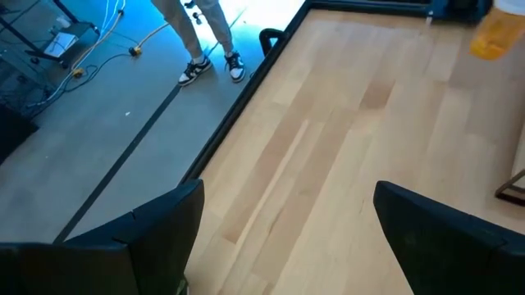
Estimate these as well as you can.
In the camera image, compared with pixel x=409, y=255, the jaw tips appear higher.
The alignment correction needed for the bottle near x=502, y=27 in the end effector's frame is 24.5 cm to the right and 8.3 cm up.
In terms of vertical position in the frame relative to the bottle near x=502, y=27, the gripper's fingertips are further down.
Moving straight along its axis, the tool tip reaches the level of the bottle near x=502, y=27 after 21.6 cm.
